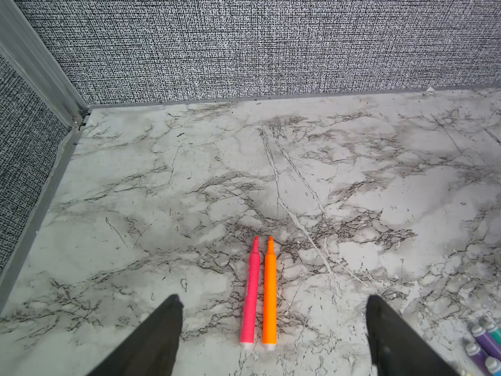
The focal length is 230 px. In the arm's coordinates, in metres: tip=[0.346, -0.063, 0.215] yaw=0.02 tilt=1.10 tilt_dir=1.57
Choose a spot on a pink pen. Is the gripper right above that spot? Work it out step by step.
Pink pen: pixel (247, 339)
Spot straight below the gripper: (263, 337)
Gap right in the image ~ -0.018 m
Gap up in the image ~ -0.003 m
Image right, in the arm's axes = (cos(yaw), sin(yaw)) = (cos(0.02), sin(0.02)) = (1.000, 0.020)
Image up, in the arm's axes = (-sin(yaw), cos(yaw)) = (-0.020, 1.000)
Move = gap right * image right + gap up * image up = -0.018 * (1.000, 0.020) + (-0.003) * (-0.020, 1.000) = (-0.018, -0.003) m
Goal = tip + move = (0.346, -0.063) + (-0.018, -0.003) = (0.328, -0.066) m
Length of the move = sqrt((-0.018)**2 + (-0.003)**2) = 0.018 m
Lined up (within 0.02 m)? 0.018 < 0.02, so yes
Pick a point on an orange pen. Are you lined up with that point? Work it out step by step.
Orange pen: pixel (269, 261)
Spot straight below the gripper: (263, 337)
Gap right in the image ~ 0.007 m
Gap up in the image ~ 0.078 m
Image right, in the arm's axes = (cos(yaw), sin(yaw)) = (cos(0.02), sin(0.02)) = (1.000, 0.020)
Image up, in the arm's axes = (-sin(yaw), cos(yaw)) = (-0.020, 1.000)
Move = gap right * image right + gap up * image up = 0.007 * (1.000, 0.020) + 0.078 * (-0.020, 1.000) = (0.005, 0.078) m
Goal = tip + move = (0.346, -0.063) + (0.005, 0.078) = (0.351, 0.015) m
Length of the move = sqrt(0.005**2 + 0.078**2) = 0.078 m
Lined up (within 0.02 m)? 0.078 >= 0.02, so no
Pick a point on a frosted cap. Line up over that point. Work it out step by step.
Frosted cap: pixel (477, 331)
Spot straight below the gripper: (263, 337)
Gap right in the image ~ 0.258 m
Gap up in the image ~ 0.006 m
Image right, in the arm's axes = (cos(yaw), sin(yaw)) = (cos(0.02), sin(0.02)) = (1.000, 0.020)
Image up, in the arm's axes = (-sin(yaw), cos(yaw)) = (-0.020, 1.000)
Move = gap right * image right + gap up * image up = 0.258 * (1.000, 0.020) + 0.006 * (-0.020, 1.000) = (0.258, 0.011) m
Goal = tip + move = (0.346, -0.063) + (0.258, 0.011) = (0.604, -0.052) m
Length of the move = sqrt(0.258**2 + 0.011**2) = 0.258 m
Lined up to begin with (within 0.02 m)? 0.258 >= 0.02, so no
